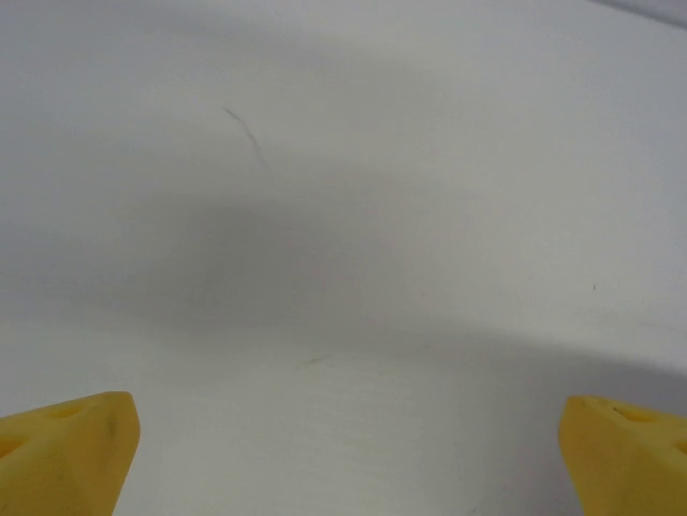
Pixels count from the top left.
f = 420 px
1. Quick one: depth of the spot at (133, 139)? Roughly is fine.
approx. 8 inches
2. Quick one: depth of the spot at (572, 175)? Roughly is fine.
approx. 10 inches
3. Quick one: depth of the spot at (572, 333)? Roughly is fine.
approx. 9 inches
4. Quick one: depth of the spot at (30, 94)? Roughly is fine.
approx. 8 inches
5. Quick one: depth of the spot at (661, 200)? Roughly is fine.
approx. 11 inches
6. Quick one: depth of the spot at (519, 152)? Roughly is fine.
approx. 10 inches
